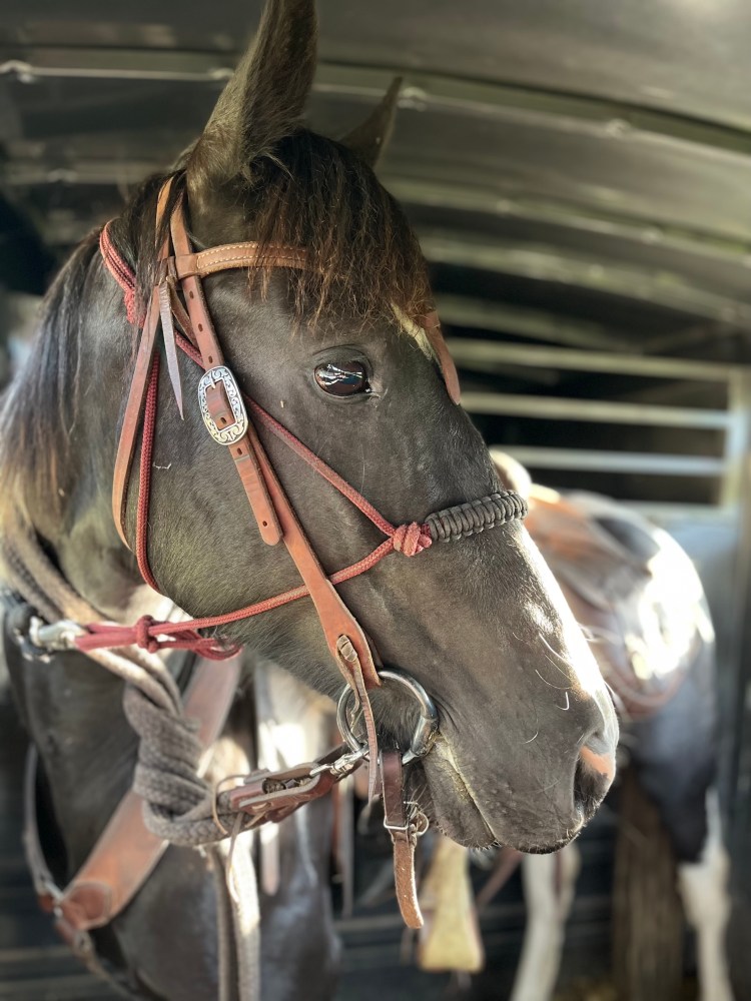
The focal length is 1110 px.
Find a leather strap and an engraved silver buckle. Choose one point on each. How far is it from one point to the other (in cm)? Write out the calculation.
Leather strap: at (215, 359), depth ≈ 87.1 cm
Engraved silver buckle: at (233, 403), depth ≈ 86.0 cm
Difference across the image ≈ 3.9 cm
Depth difference = 87.1 - 86.0 = 1.1 cm
Total distance = sqrt(difference across the image^2 + depth difference^2) = sqrt(3.9^2 + 1.1^2) = 4.1 cm
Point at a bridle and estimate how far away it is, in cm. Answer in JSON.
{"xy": [276, 526], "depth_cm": 85.9}
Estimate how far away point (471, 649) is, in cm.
84.1
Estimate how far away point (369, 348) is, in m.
0.863
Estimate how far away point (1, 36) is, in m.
1.267
